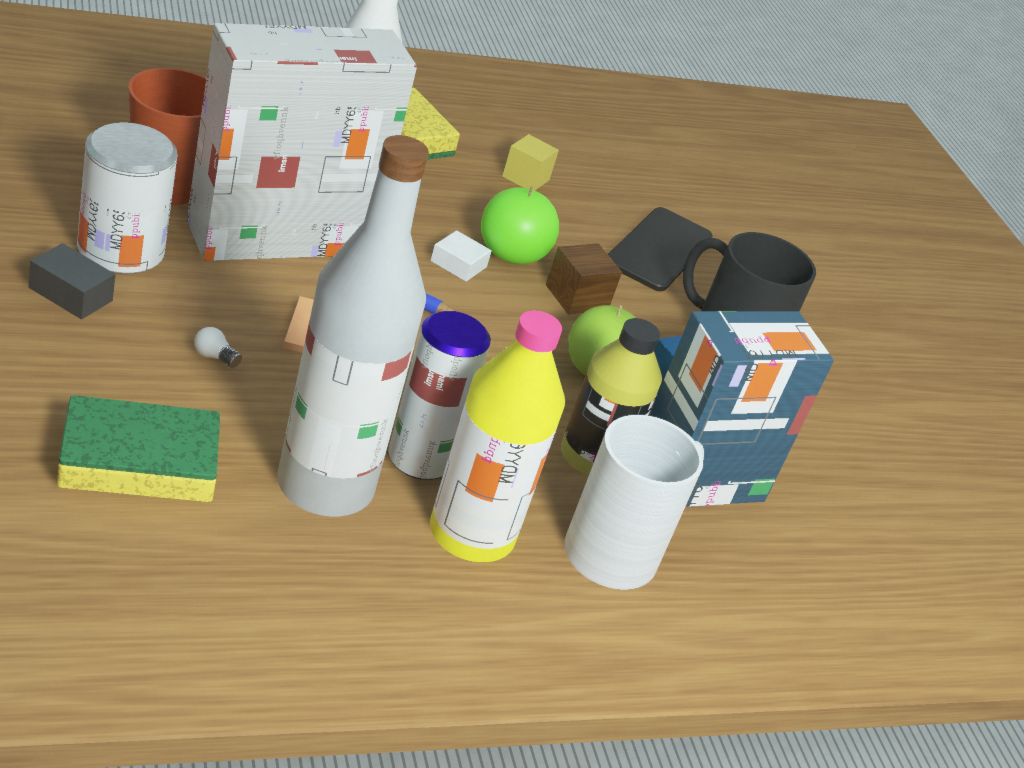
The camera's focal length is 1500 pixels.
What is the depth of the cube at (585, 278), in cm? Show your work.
Actual size ≈ 7.3 cm
Edges: (546, 282), (620, 275)
Apparent size = √((620 - 546)² + (282 - 275)²) = 74 px
Distance = focal length · actual size / apparent size = 1500 · 7.3 / 74 = 148.0 cm
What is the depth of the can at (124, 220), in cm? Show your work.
Actual size ≈ 12.7 cm
Edges: (120, 273), (133, 123)
Apparent size = √((133 - 120)² + (273 - 123)²) = 151 px
Distance = focal length · actual size / apparent size = 1500 · 12.7 / 151 = 126.2 cm
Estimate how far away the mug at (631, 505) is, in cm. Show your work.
Actual size ≈ 13.3 cm
Edges: (600, 584), (665, 421)
Apparent size = √((665 - 600)² + (584 - 421)²) = 175 px
Distance = focal length · actual size / apparent size = 1500 · 13.3 / 175 = 114.0 cm
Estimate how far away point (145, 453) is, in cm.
108.6
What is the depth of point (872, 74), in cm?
434.3
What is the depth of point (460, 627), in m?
1.073
